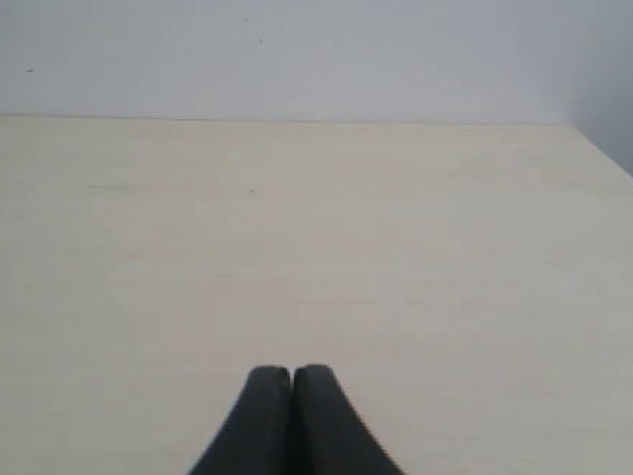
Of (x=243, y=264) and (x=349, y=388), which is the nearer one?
(x=349, y=388)

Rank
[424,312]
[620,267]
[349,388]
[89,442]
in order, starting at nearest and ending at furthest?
[89,442] < [349,388] < [424,312] < [620,267]

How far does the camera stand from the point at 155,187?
565 mm

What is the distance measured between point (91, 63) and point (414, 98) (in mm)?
312

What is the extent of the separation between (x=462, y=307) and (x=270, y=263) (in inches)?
5.19

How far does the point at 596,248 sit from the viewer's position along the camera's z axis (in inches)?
21.71

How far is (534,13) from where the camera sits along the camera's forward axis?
673 millimetres

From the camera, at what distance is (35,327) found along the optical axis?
409 mm

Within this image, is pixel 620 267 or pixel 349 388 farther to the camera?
pixel 620 267

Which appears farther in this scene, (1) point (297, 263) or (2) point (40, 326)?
(1) point (297, 263)

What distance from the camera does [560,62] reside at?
707mm

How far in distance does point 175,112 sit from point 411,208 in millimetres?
255

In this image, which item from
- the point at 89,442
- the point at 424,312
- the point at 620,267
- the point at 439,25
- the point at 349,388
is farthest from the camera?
the point at 439,25

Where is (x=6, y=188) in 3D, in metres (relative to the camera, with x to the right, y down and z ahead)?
(-0.240, -0.038, 0.539)

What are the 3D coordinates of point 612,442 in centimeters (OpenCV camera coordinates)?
(15.4, 10.7, 38.3)

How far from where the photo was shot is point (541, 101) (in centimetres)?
73.0

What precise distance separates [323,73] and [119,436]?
1.406ft

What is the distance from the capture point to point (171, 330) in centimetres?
41.9

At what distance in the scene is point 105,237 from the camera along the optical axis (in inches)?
19.52

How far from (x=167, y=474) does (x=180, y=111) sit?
0.420 metres

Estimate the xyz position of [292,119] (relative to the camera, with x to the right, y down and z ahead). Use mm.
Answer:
(-24, -117, 701)

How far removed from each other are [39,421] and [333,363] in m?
0.160

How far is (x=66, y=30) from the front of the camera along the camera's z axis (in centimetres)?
61.9
